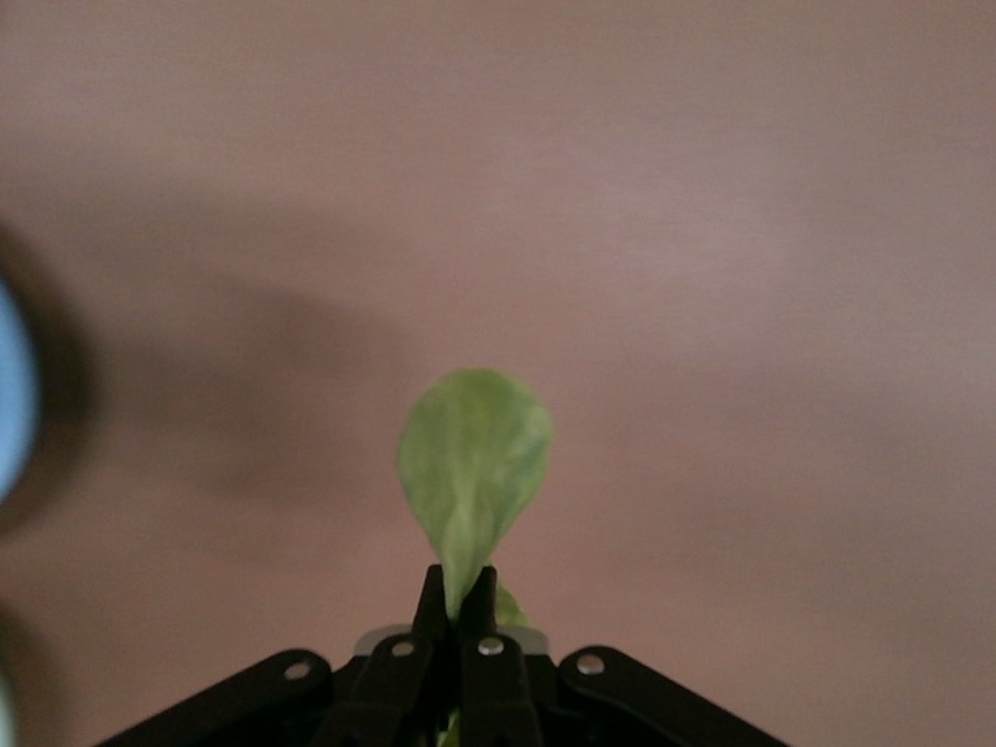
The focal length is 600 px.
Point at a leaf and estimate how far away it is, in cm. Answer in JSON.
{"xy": [475, 439], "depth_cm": 15.7}
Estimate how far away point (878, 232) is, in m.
0.319
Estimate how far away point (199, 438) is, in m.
0.309
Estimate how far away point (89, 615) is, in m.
0.328
